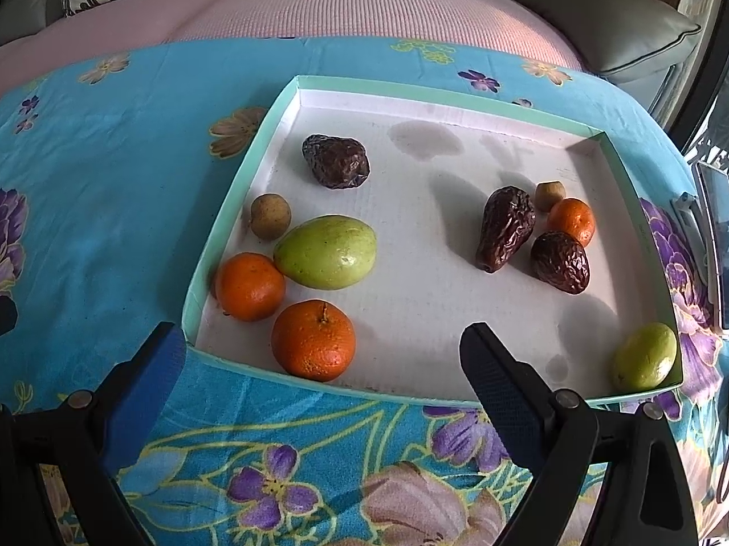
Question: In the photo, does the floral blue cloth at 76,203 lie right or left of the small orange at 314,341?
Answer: left

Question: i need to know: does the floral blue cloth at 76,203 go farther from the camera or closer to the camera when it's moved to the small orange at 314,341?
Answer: closer

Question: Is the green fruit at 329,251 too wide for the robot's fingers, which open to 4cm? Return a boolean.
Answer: true

